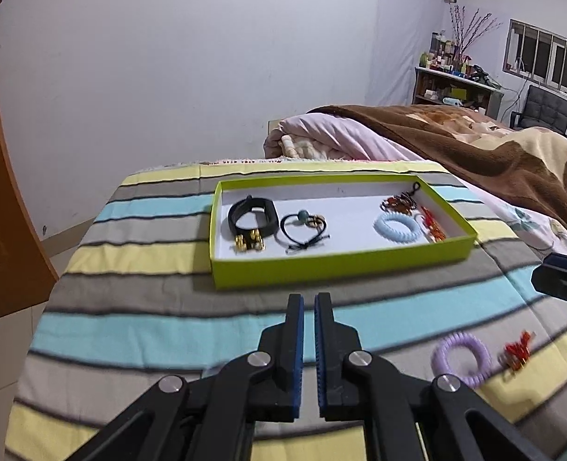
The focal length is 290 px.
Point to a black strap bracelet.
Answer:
(252,217)

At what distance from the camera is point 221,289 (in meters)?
0.247

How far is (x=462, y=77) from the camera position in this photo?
1.810 meters

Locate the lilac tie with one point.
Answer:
[462, 357]

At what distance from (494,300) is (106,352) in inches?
14.25

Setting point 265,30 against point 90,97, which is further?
point 265,30

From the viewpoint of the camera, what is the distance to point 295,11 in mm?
1163

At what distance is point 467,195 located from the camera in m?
0.405

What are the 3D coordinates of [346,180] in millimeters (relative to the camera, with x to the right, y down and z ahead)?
(83, -66, 374)

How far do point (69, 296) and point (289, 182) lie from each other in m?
0.292

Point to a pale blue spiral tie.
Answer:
(397, 227)

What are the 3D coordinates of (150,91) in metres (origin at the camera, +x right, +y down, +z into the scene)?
(-0.570, -0.576, 1.012)

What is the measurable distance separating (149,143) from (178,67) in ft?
1.169

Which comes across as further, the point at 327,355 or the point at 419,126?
the point at 419,126

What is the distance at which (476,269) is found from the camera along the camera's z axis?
26.6 cm

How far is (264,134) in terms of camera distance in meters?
1.476

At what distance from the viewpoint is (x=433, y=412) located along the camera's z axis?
0.057m

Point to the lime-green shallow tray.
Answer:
[340, 268]

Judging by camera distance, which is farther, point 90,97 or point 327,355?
point 90,97

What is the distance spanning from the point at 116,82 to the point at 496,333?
1.310 meters

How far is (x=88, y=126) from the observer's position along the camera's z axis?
3.004ft
